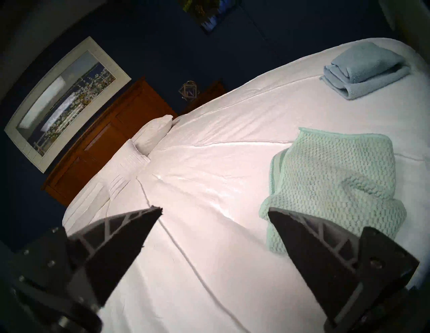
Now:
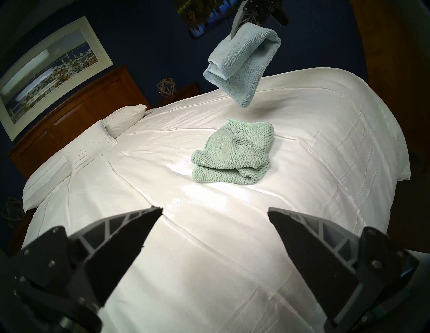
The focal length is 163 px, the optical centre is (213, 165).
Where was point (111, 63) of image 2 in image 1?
[129, 78]
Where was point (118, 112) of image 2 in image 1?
[145, 127]
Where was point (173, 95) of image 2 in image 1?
[197, 97]
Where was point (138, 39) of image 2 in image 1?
[151, 48]
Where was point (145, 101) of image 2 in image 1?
[170, 110]
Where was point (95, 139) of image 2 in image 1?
[127, 160]
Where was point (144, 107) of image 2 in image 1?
[171, 117]
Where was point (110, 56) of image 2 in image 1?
[126, 71]
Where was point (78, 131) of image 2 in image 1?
[111, 152]
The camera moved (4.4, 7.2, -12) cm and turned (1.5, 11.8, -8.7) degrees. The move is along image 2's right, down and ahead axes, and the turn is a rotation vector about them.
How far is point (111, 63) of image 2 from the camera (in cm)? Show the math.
Match in image 1: (129, 78)
Lens distortion: too large to triangulate
Depth ≈ 163.9 cm
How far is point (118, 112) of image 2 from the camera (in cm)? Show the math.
Match in image 1: (145, 127)
Lens distortion: too large to triangulate
Depth ≈ 127.8 cm
